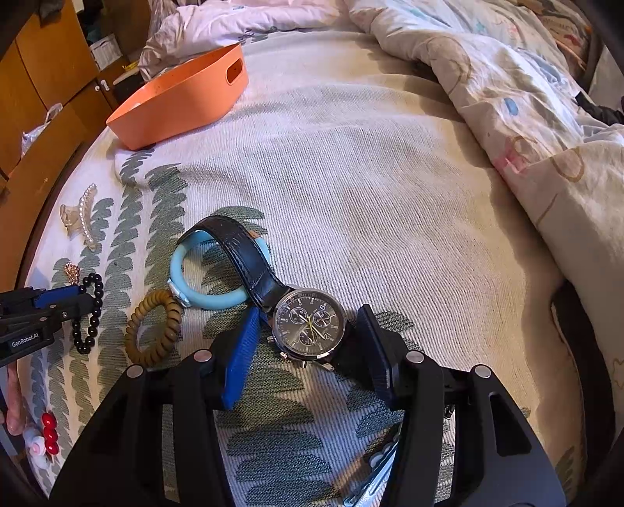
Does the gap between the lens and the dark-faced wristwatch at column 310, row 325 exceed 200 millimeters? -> no
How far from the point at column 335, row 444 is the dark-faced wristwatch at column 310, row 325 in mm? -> ~62 millimeters
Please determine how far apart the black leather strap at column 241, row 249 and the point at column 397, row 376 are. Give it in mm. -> ~90 millimeters
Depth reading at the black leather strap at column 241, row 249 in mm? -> ~118 millimeters
